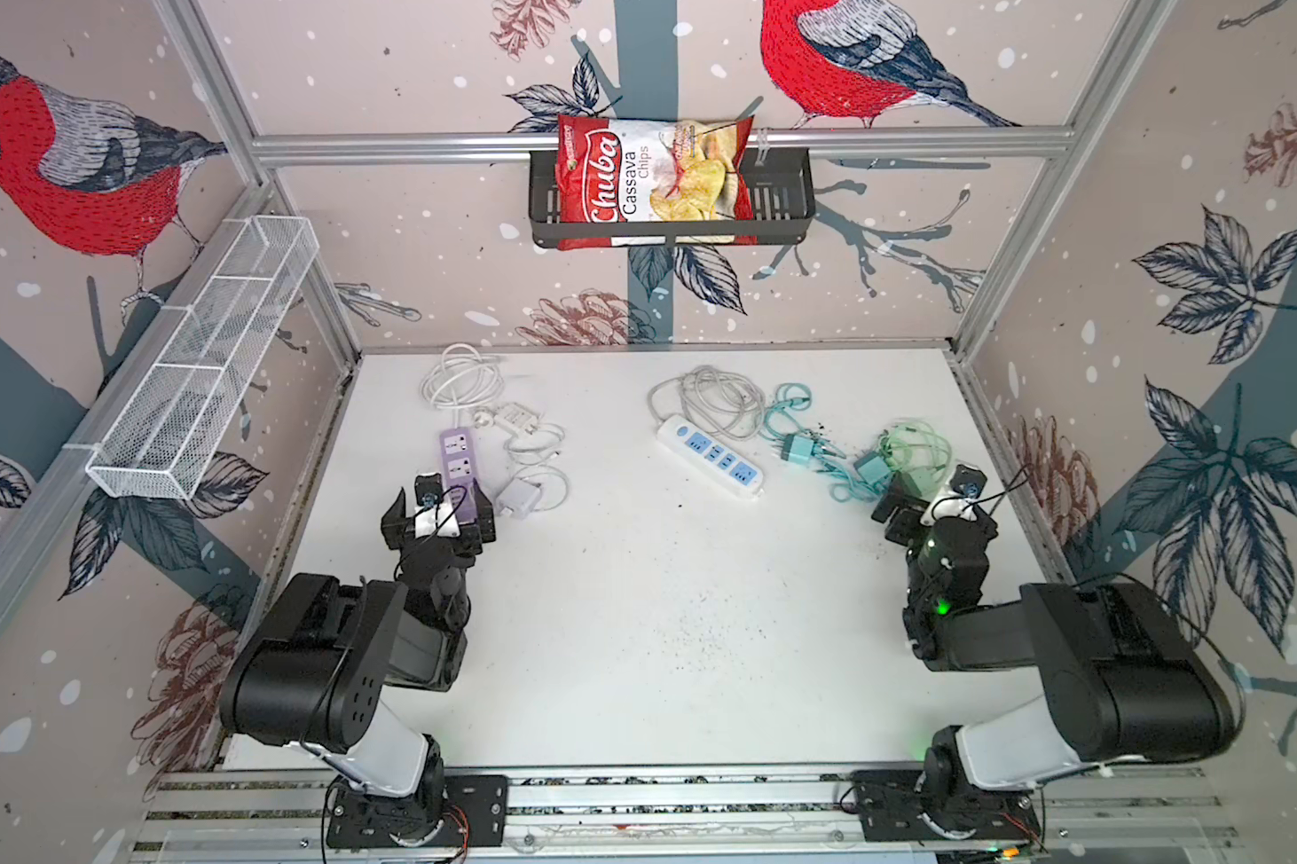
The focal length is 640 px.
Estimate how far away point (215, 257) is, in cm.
86.1
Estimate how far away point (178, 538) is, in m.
0.82
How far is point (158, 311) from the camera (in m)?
0.78
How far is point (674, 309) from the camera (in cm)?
124.0
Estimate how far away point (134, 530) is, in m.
0.75
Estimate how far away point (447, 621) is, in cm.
71.5
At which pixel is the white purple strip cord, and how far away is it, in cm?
(469, 380), 118.7 cm
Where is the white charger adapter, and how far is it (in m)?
(517, 414), 1.111 m
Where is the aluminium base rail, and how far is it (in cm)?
(213, 842), 73.5 cm
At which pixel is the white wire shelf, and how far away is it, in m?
(168, 428), 0.724 m
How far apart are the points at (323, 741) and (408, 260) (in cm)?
86.8
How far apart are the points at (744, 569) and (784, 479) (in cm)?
17.6
